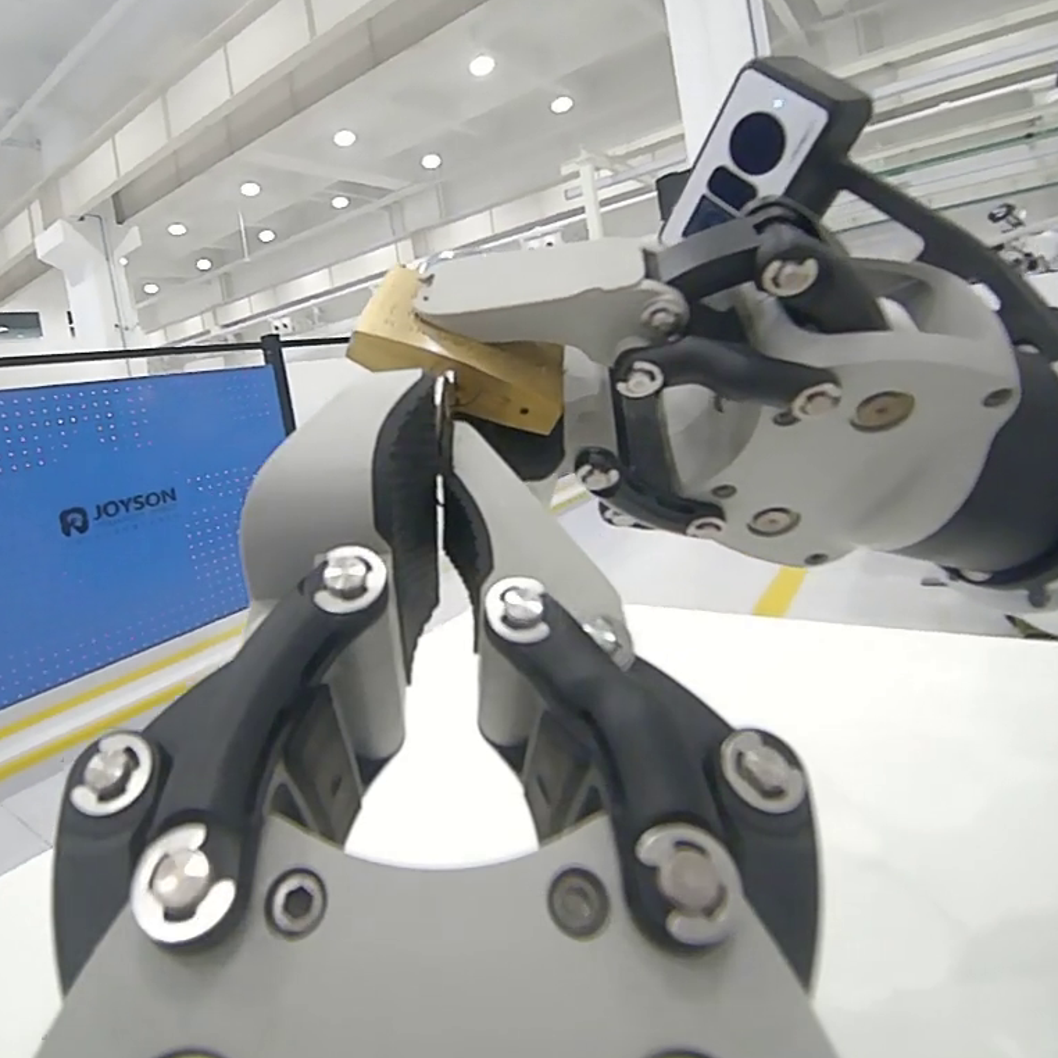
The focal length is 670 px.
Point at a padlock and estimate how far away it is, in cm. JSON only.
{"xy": [439, 351], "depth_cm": 13.5}
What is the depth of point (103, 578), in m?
2.12
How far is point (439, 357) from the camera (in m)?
0.14
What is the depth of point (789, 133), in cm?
18.9
